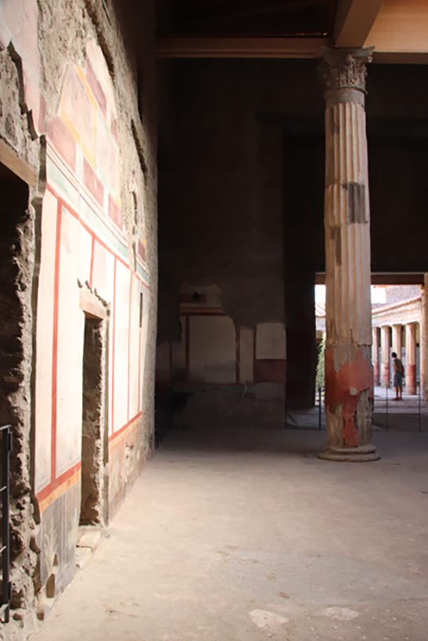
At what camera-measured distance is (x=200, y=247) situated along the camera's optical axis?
44.5ft

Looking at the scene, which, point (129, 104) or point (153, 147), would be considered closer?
point (129, 104)

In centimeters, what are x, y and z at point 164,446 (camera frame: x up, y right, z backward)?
(-193, -76, -1043)

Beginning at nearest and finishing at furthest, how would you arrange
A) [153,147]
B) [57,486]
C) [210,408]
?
[57,486]
[153,147]
[210,408]

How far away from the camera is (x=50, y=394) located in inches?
146

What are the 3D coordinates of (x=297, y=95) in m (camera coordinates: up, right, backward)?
(4.56, 1.70, -13.99)

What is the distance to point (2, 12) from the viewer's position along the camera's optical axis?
2.81m

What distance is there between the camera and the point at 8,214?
3277mm

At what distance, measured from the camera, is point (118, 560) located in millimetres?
4556

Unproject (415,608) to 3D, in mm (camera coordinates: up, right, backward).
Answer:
(-1573, 1103, -3716)

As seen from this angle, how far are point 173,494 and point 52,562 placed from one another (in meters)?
3.19

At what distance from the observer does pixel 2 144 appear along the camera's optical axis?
2867mm

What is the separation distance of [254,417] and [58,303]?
968 cm

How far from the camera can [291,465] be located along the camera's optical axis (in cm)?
872

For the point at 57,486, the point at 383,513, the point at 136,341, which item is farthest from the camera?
the point at 136,341

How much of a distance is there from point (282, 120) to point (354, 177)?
524 centimetres

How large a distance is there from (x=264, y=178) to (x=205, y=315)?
3004mm

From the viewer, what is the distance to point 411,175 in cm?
1844

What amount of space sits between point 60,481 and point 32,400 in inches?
30.3

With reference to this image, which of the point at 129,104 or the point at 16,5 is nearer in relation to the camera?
the point at 16,5

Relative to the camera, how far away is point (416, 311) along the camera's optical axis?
28575 millimetres

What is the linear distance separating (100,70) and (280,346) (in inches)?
343
